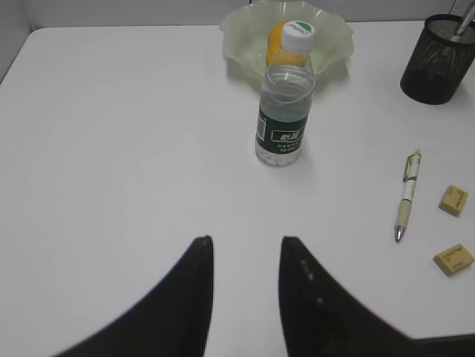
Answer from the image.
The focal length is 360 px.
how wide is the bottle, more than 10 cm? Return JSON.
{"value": false}

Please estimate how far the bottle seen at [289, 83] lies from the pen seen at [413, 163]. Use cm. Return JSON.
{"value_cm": 19.8}

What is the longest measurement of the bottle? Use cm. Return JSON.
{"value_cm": 16.9}

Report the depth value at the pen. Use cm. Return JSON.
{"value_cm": 44.8}

